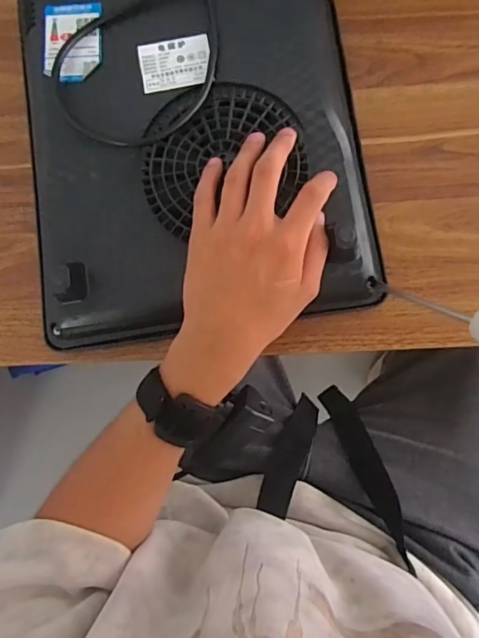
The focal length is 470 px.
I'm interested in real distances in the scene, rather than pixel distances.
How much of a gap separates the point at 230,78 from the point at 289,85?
4.6 cm

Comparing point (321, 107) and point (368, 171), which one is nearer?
point (321, 107)

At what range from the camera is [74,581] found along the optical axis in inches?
12.38

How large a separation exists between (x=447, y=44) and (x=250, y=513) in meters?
0.43

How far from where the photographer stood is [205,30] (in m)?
0.36

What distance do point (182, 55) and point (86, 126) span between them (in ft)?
0.31

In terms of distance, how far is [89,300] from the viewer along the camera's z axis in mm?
363

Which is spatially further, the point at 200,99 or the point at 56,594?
the point at 200,99

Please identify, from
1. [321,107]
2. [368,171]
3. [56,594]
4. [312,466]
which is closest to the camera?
[56,594]

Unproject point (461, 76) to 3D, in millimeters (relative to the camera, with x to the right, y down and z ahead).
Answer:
(191, -210, 399)

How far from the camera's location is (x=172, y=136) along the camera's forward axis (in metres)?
0.35

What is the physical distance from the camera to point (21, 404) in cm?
117.2

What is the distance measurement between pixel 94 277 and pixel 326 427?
13.65 inches

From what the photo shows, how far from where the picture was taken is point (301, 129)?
351 mm

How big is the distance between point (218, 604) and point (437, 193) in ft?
1.13

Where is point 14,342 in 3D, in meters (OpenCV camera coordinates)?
(-0.192, 0.019, 0.403)

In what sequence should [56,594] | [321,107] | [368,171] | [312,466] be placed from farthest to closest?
1. [312,466]
2. [368,171]
3. [321,107]
4. [56,594]

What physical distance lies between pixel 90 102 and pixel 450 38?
0.31 m

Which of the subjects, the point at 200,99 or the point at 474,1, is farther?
the point at 474,1

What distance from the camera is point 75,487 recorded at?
34.2 centimetres

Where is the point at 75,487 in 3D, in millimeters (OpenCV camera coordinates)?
(-117, 119, 342)

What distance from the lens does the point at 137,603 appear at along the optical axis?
0.30 metres

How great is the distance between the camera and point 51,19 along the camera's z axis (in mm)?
361
